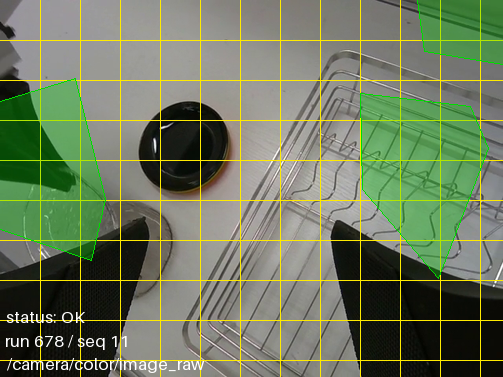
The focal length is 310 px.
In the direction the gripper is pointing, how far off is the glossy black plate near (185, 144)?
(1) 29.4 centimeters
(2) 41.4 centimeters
1
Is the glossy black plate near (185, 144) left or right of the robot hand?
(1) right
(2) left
2
